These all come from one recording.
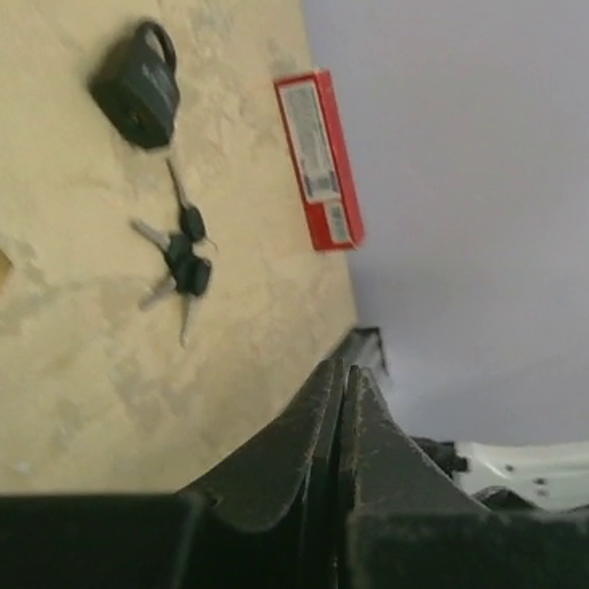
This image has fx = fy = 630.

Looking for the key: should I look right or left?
Left
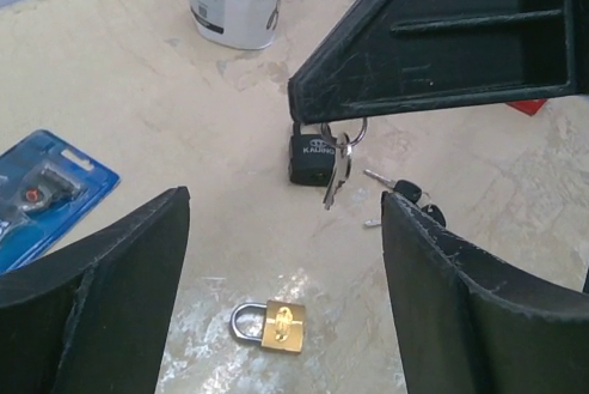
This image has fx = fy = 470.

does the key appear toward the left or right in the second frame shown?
Right
